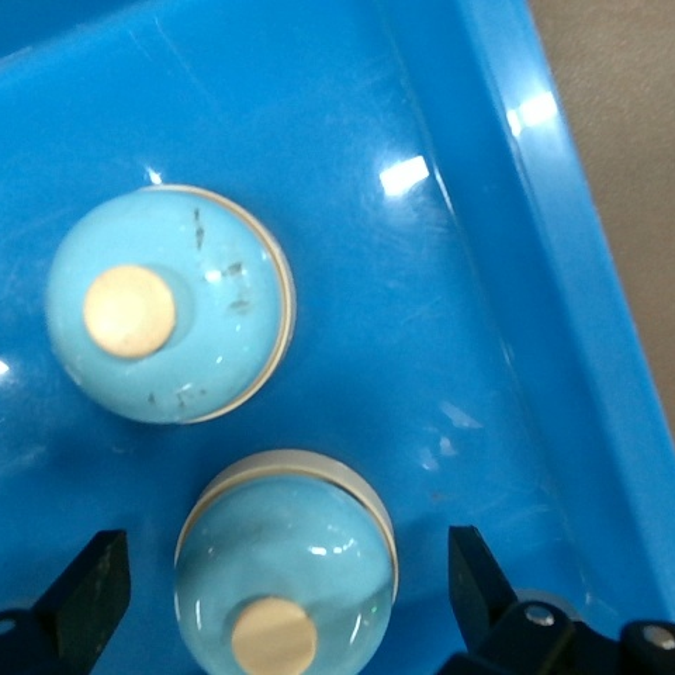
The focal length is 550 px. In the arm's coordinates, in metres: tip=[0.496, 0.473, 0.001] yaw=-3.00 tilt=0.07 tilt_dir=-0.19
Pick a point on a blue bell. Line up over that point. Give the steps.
Blue bell: at (286, 566)
Going straight down, the gripper lands at: (287, 537)
Offset right in the picture: about 0.003 m
Offset up in the picture: about 0.008 m (as if seen from straight overhead; perspective puts the point's pixel below the landing spot)
Picture right, in the arm's axes = (cos(yaw), sin(yaw)) = (cos(-3.00), sin(-3.00)) = (-0.990, -0.141)
Picture up, in the arm's axes = (-sin(yaw), cos(yaw)) = (0.141, -0.990)
Move = offset right * picture right + offset up * picture up = 0.003 * (-0.990, -0.141) + 0.008 * (0.141, -0.990) = (-0.002, -0.008) m
Target = tip + move = (0.496, 0.473) + (-0.002, -0.008) = (0.494, 0.465) m
Length of the move = sqrt((-0.002)^2 + (-0.008)^2) = 0.008 m
Already lined up (within 0.02 m)? 0.008 < 0.02, so yes
